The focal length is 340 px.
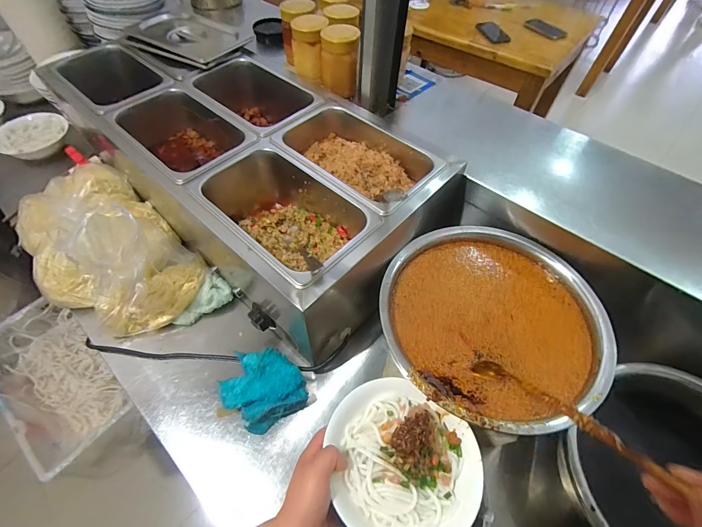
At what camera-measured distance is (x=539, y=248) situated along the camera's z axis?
561mm

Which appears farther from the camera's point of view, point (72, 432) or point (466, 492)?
point (72, 432)

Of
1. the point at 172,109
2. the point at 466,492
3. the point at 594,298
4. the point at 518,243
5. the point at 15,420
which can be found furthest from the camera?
the point at 15,420

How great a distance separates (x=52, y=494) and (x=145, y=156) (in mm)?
1355

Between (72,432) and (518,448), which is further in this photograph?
(72,432)

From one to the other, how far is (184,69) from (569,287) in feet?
2.686

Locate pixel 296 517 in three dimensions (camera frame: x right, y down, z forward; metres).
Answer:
(-0.053, 0.246, 0.323)

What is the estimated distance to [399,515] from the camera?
0.356m

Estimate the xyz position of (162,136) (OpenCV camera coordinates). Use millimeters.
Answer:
(-381, -256, 686)

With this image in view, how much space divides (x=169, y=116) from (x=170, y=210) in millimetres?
185

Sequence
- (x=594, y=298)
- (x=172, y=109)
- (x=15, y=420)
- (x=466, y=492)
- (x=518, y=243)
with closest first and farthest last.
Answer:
1. (x=466, y=492)
2. (x=594, y=298)
3. (x=518, y=243)
4. (x=172, y=109)
5. (x=15, y=420)

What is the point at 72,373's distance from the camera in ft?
2.970

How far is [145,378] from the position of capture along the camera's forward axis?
1.834 ft

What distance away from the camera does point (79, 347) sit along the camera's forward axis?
0.950m

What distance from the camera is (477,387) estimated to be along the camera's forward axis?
445 millimetres

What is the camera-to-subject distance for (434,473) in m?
0.375

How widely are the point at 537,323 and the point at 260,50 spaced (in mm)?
854

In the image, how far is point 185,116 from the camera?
2.293 feet

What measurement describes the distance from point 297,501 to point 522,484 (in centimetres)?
43.3

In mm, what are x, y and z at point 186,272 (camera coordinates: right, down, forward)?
(-312, 18, 640)

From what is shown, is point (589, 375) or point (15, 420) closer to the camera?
point (589, 375)

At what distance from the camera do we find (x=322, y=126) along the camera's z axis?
637 mm

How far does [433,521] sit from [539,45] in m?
1.576
